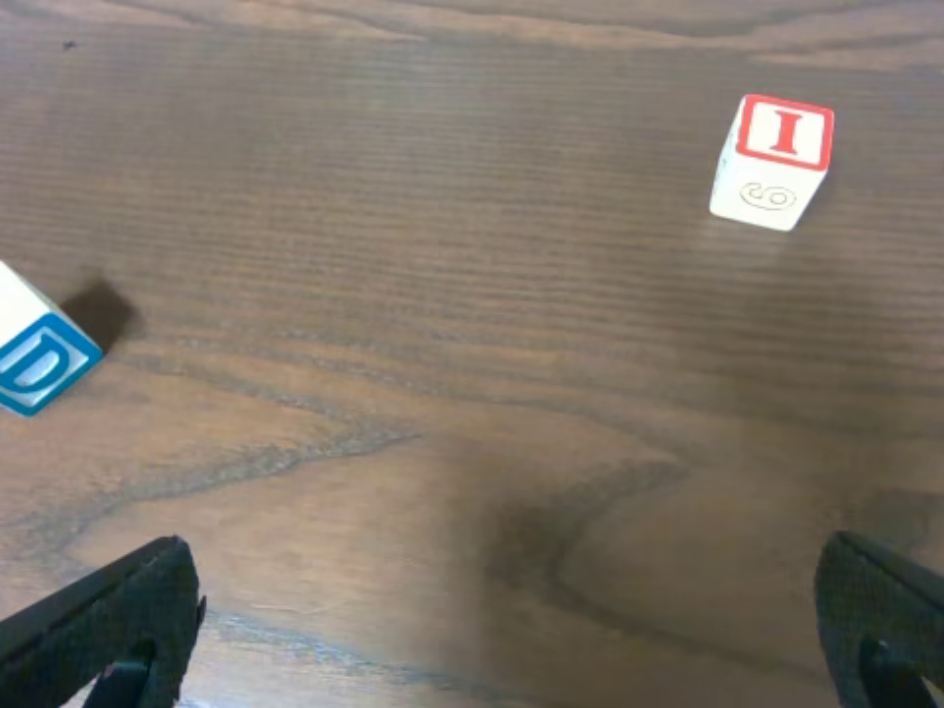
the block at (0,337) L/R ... left
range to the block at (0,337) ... 180 mm
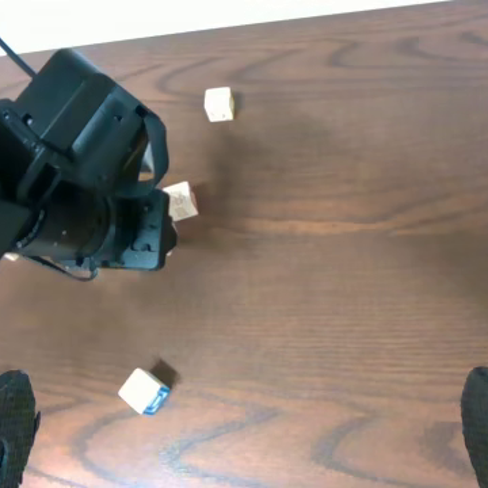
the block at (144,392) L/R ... left
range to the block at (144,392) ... 408 mm
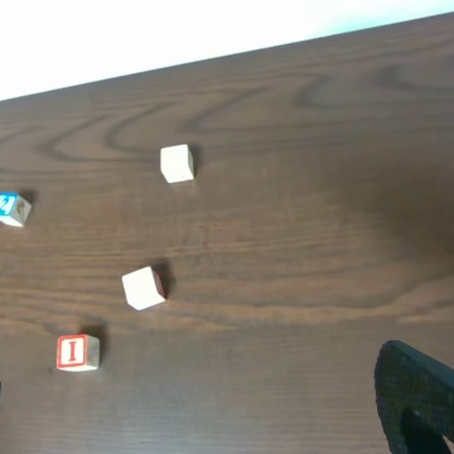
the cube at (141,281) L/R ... left
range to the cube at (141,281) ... 400 mm
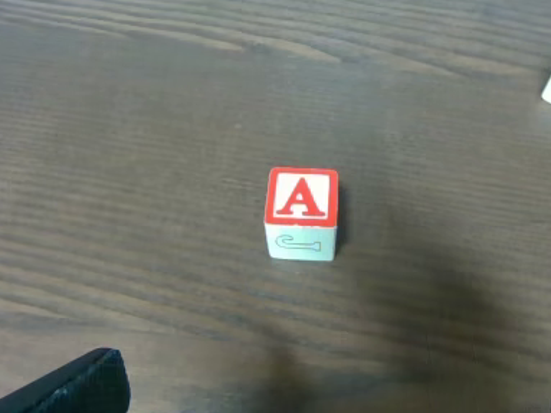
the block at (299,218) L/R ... left
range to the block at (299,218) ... 192 mm
